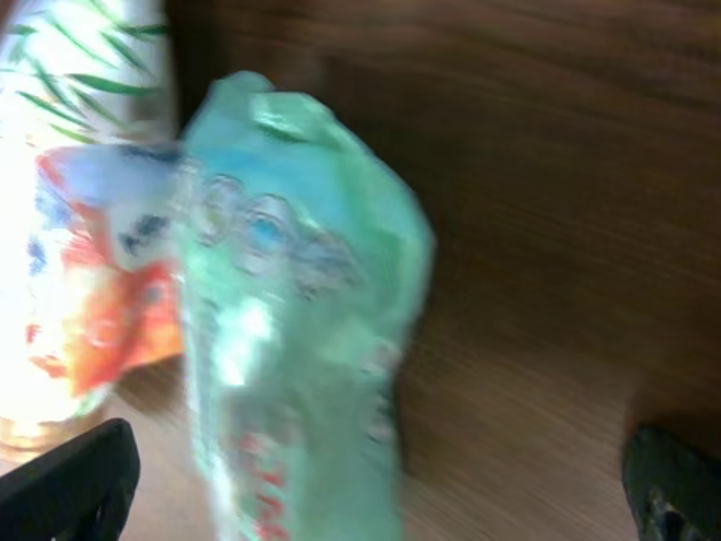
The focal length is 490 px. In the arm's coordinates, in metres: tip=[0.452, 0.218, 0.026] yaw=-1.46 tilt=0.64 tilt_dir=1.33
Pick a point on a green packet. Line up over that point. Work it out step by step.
Green packet: at (307, 241)
Where the gripper would land: (452, 385)
Offset right in the picture ≈ -0.007 m
Offset up in the picture ≈ 0.042 m
Picture right, in the arm's axes = (cos(yaw), sin(yaw)) = (cos(-1.46), sin(-1.46)) = (0.111, -0.994)
Picture up, in the arm's axes = (-sin(yaw), cos(yaw)) = (0.994, 0.111)
Move = offset right × picture right + offset up × picture up = -0.007 × (0.111, -0.994) + 0.042 × (0.994, 0.111) = (0.041, 0.012) m
Target = tip + move = (0.452, 0.218) + (0.041, 0.012) = (0.493, 0.230) m
Length of the move = √(0.041² + 0.012²) = 0.043 m
Lined up to begin with (within 0.02 m)? 0.043 ≥ 0.02, so no
